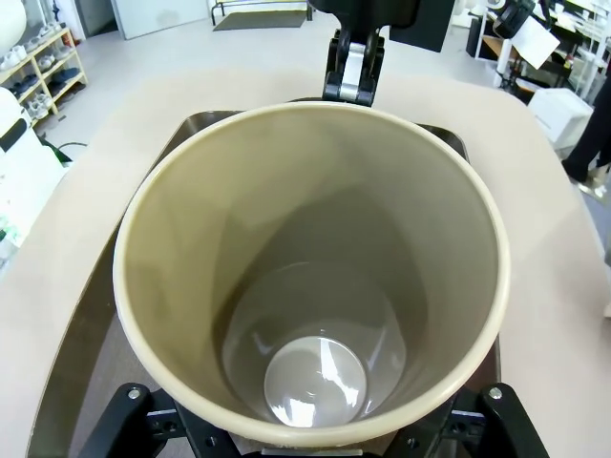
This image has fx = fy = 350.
Query: Quick sanity check: the spot at (x=92, y=43) more than 7 ft out from the camera?
Result: yes
Query: Looking at this photo, what's the depth of the spot at (x=174, y=232)?
Result: 0.4 ft
Query: For my depth test, please say which of the spot at (x=597, y=197) and the spot at (x=520, y=338) is the farther object.
Result: the spot at (x=597, y=197)
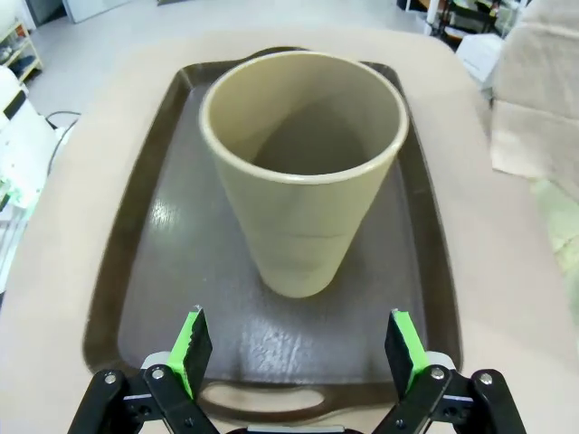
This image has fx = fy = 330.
Query: Quick sanity check: the spot at (x=280, y=386) more than 0.5 ft out from the camera?
Result: yes
Query: Looking at this photo, what's the depth of the spot at (x=137, y=134)?
Result: 1.2 ft
Query: For my depth test, please say which of the spot at (x=475, y=70) and the spot at (x=471, y=270) is the farther object.
Result: the spot at (x=475, y=70)
